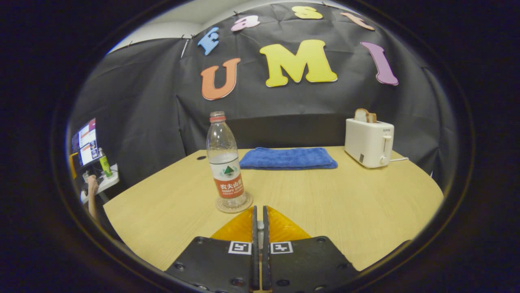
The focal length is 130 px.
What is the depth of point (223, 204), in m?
0.275
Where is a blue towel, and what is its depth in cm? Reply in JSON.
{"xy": [264, 159], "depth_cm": 50.5}
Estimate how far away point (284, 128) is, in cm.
64.7
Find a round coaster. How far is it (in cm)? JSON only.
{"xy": [228, 210], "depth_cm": 25.8}
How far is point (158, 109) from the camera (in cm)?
73.7
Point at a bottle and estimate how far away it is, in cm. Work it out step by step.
Pixel: (221, 143)
Edge pixels: (210, 164), (238, 158)
Apparent size = √((238 − 210)² + (164 − 158)²) = 29 px
Physical size ≈ 5.7 cm
Depth = focal length × physical size / apparent size = 130 × 5.7 / 29 = 25.6 cm
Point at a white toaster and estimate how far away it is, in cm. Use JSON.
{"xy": [369, 136], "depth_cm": 31.0}
